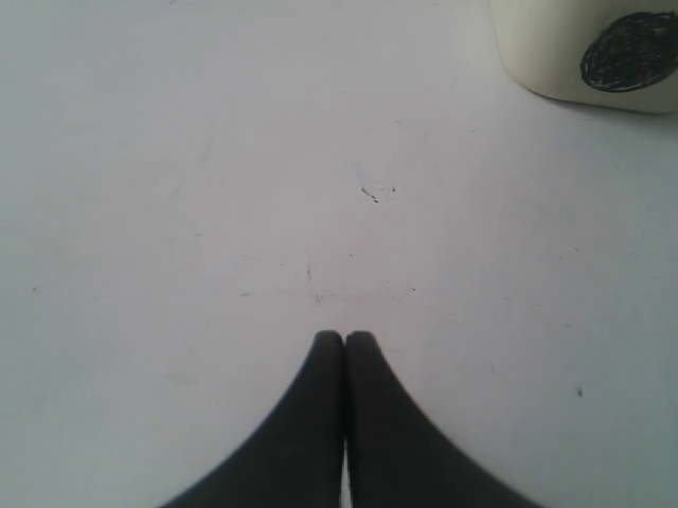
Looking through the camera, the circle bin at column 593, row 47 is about 39.8 centimeters away.
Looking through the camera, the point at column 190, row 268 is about 28.6 centimeters away.
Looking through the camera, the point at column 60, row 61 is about 38.9 centimeters away.
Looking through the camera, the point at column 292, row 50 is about 43.3 centimeters away.
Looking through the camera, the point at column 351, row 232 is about 32.2 centimeters away.
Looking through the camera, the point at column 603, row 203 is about 36.8 centimeters away.
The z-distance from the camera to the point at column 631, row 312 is 30.9 centimeters.
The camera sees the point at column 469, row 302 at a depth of 29.8 centimeters.
